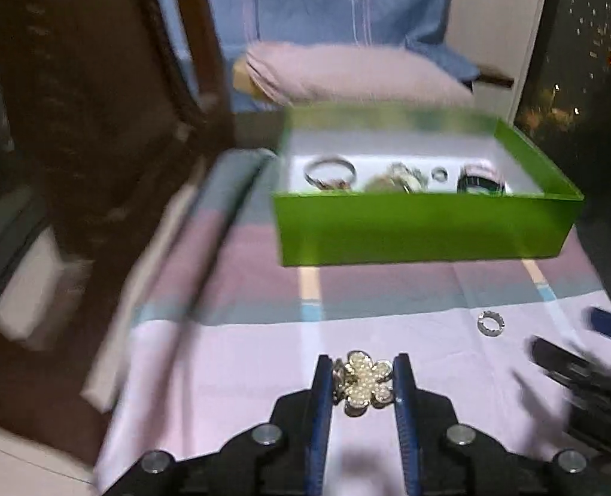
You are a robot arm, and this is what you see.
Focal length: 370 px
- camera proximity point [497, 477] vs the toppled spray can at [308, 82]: toppled spray can not visible
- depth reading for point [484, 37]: 98.3 centimeters
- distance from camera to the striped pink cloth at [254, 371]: 23.5 centimeters
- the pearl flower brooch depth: 13.2 centimeters
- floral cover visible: no
